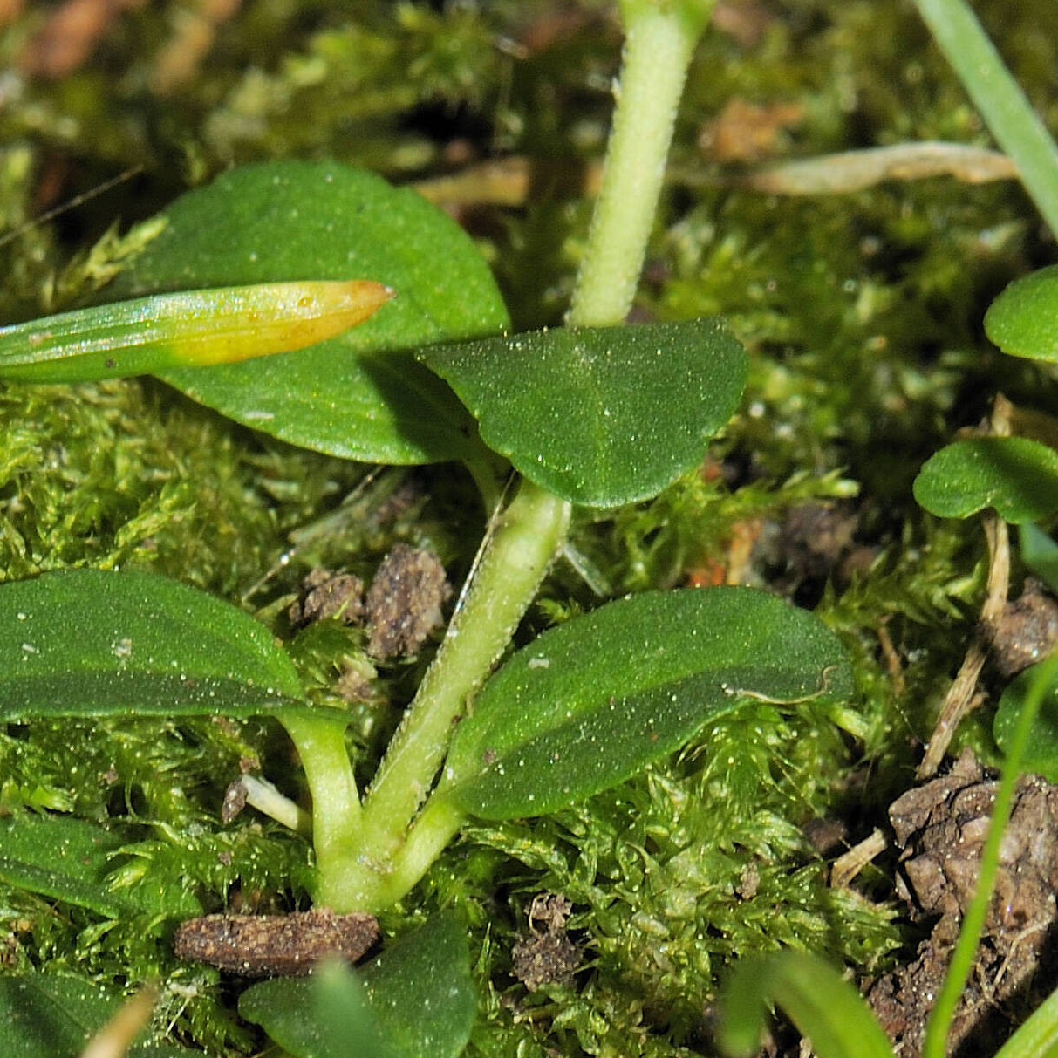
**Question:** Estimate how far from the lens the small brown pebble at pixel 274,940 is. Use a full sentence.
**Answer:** Seen from the camera, the small brown pebble at pixel 274,940 lies at a depth of 5.6 cm.

